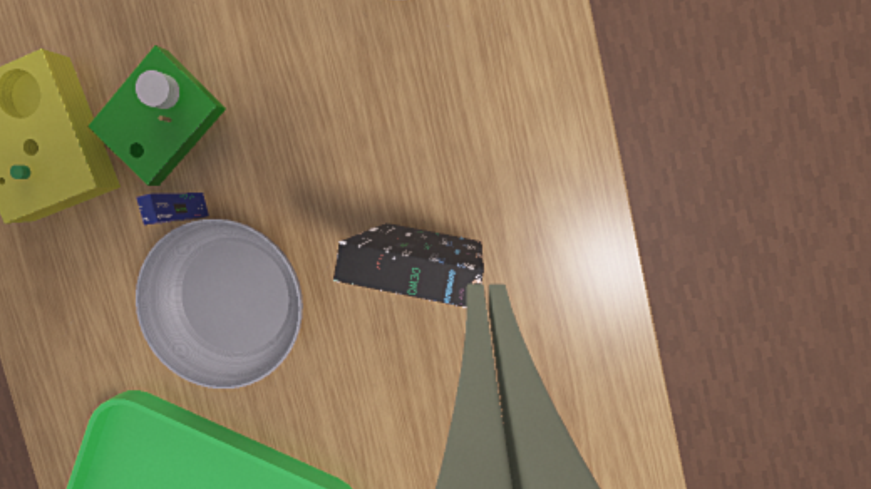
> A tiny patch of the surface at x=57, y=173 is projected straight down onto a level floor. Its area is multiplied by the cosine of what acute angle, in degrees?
Around 0°
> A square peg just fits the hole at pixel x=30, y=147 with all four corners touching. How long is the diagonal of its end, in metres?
Around 0.015 metres
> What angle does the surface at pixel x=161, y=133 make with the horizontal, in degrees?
Around 0°
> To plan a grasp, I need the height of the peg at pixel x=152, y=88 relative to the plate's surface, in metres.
Around 0.014 metres
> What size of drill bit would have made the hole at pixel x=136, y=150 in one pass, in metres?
Around 0.014 metres
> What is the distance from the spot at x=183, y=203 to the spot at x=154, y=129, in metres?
Around 0.078 metres
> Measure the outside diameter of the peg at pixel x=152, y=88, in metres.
Around 0.031 metres
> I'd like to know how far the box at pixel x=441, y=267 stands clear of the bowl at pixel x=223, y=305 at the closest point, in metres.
Around 0.072 metres
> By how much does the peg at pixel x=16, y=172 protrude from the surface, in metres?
Around 0.007 metres
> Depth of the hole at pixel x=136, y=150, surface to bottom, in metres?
Around 0.010 metres
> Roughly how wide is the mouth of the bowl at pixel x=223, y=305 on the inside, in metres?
Around 0.150 metres
